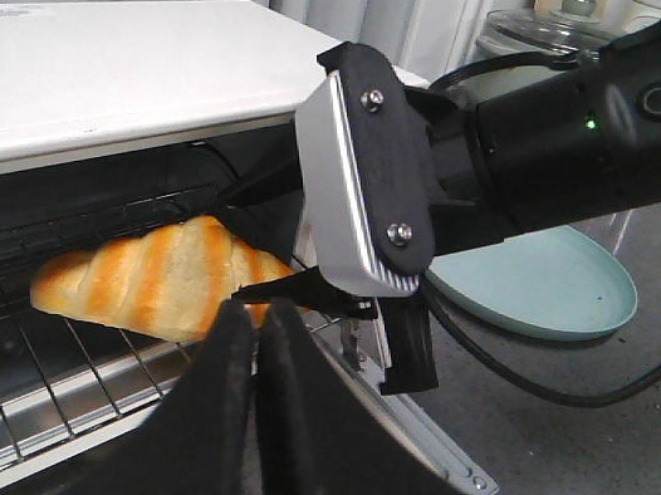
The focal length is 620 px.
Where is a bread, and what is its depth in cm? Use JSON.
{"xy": [160, 284], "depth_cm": 33.4}
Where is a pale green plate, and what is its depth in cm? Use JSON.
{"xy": [548, 284], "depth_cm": 55.3}
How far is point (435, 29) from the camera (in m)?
1.009
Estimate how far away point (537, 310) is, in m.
0.520
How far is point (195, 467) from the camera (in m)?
0.063
